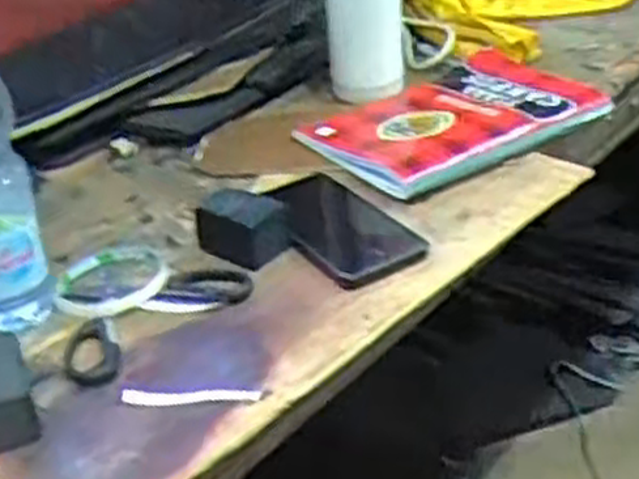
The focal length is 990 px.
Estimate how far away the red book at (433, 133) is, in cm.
93.0
